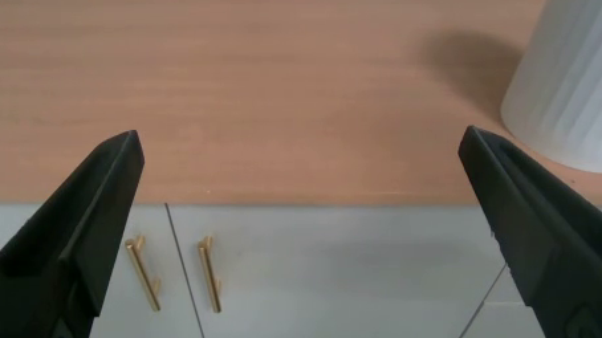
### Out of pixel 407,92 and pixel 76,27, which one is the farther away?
pixel 76,27

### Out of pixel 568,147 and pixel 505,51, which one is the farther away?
pixel 505,51

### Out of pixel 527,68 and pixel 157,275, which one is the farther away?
pixel 157,275

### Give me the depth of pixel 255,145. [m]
around 0.449 metres

